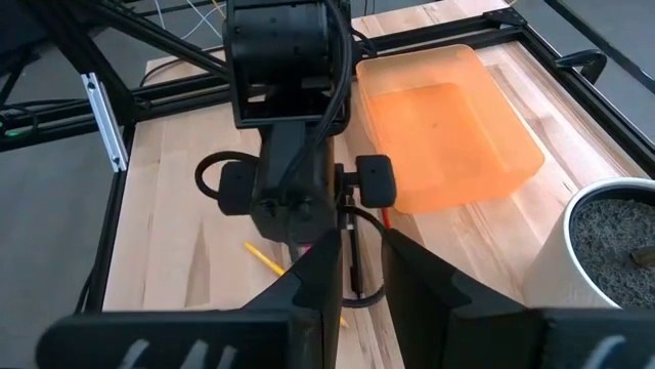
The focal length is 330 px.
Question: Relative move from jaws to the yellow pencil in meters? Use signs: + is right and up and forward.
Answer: [-0.125, -0.172, 0.284]

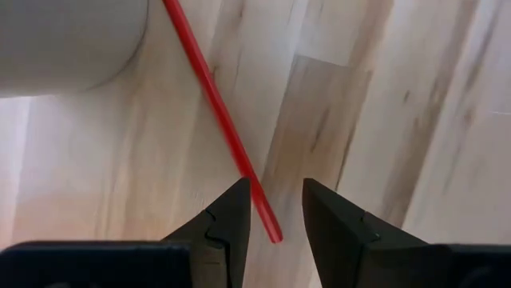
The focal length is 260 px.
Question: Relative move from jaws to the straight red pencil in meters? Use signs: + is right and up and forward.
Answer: [-0.001, -0.041, 0.026]

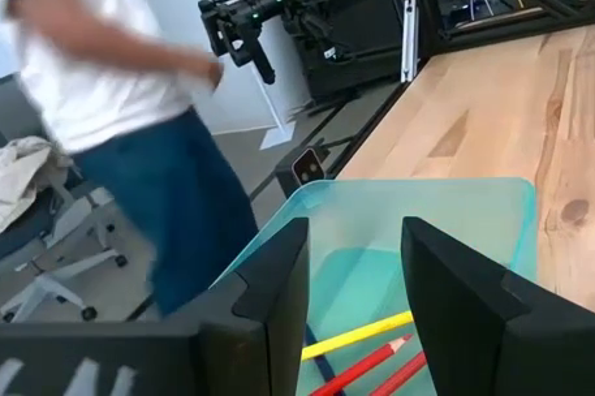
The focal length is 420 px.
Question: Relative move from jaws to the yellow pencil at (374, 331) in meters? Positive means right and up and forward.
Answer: [0.025, -0.149, 0.127]

